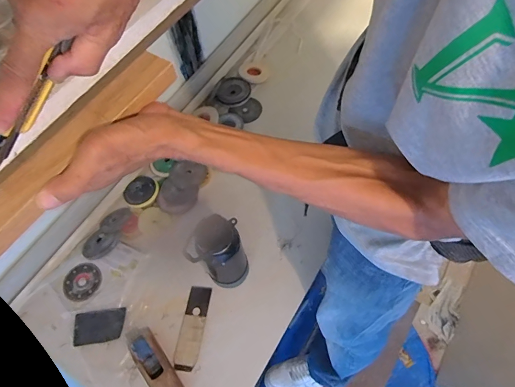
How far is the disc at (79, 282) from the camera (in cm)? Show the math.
Edge pixels: (63, 282), (101, 282)
Real size: about 9.2 cm
Size in pixels = 101 - 63 = 38 px
Focal length: about 350 px
Distance from the camera = focal length * real size / size in pixels = 350 * 9.2 / 38 = 84.7 cm
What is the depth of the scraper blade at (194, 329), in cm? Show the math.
Edge pixels: (202, 286), (182, 370)
Real size: about 19.2 cm
Size in pixels = sqrt((202 - 182)^2 + (370 - 286)^2) = 86 px
Distance from the camera = focal length * real size / size in pixels = 350 * 19.2 / 86 = 78.1 cm
